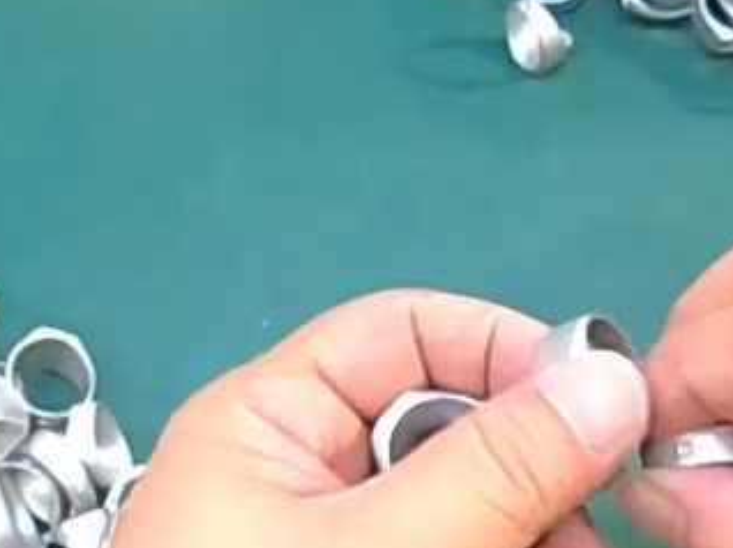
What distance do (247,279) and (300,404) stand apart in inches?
4.98

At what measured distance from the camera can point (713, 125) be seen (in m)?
0.360

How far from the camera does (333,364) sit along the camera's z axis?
0.223 meters

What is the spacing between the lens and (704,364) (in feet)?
0.659

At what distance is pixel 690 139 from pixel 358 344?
0.170 m

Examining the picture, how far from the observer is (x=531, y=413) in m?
0.200

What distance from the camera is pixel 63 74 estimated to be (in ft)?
1.275

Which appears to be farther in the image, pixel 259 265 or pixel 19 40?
pixel 19 40

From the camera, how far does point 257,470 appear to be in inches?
8.19

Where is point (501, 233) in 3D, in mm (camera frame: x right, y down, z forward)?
(36, -11, 349)

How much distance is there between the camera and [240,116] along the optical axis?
0.374 metres

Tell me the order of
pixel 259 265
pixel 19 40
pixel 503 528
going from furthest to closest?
pixel 19 40, pixel 259 265, pixel 503 528

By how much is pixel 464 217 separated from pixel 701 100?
3.08 inches

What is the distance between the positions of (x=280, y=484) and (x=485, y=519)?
0.034 meters

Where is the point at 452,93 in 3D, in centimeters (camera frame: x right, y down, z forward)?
(2.5, -5.3, 37.3)

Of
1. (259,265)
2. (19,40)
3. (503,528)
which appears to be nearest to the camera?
(503,528)

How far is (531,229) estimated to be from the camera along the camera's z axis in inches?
13.71

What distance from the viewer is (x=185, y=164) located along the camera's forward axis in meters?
0.368

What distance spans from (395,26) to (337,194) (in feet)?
0.207

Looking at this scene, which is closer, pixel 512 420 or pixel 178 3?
pixel 512 420

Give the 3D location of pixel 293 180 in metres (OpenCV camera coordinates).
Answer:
(-0.020, -0.026, 0.361)

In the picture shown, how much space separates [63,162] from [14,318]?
5.6 cm
